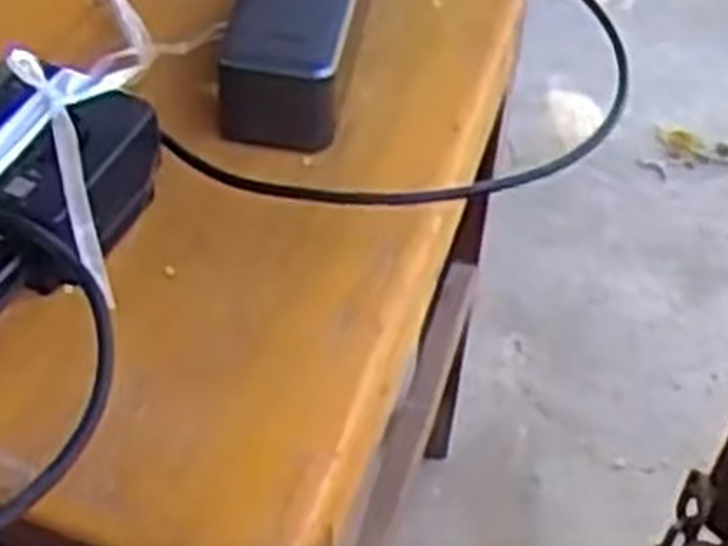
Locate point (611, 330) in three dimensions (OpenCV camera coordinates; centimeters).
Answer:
(21.0, 4.8, 104.4)

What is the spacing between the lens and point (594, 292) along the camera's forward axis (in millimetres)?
1070

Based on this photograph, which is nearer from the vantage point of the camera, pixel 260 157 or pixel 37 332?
pixel 37 332

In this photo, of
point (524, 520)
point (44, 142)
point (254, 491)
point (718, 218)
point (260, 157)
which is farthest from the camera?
point (718, 218)

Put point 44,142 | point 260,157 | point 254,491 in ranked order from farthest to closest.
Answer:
point 260,157 > point 44,142 > point 254,491

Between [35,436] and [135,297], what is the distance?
80mm

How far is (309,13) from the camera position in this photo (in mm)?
554

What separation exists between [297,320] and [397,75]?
154 millimetres

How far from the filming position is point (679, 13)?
131.5cm

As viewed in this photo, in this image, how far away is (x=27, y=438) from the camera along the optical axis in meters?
0.463

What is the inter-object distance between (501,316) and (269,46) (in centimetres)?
54.6

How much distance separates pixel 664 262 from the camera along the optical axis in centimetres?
108.5

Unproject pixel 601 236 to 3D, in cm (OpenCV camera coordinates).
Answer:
(21.4, -3.3, 110.9)

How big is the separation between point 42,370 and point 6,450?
0.035 metres

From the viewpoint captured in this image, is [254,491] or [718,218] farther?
[718,218]

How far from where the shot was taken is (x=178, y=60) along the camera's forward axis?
0.604 metres

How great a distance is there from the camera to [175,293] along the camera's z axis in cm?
52.1

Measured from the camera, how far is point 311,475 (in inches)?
18.29

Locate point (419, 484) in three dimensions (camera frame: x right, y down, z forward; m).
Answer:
(0.043, 0.162, 0.959)

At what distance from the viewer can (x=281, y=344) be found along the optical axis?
0.504 meters

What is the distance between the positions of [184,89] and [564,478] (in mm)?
489

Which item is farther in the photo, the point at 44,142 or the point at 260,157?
the point at 260,157
